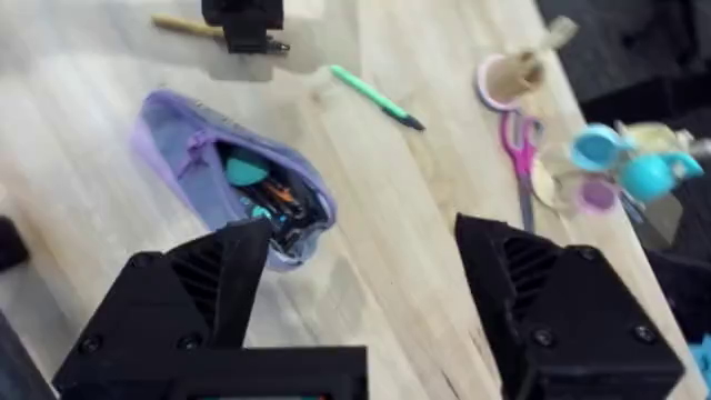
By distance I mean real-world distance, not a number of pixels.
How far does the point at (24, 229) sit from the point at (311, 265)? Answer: It's about 10.9 in.
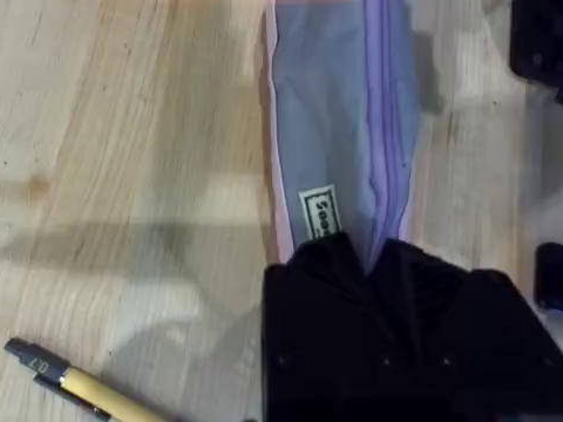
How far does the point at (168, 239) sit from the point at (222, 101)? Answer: It's about 3.7 in.
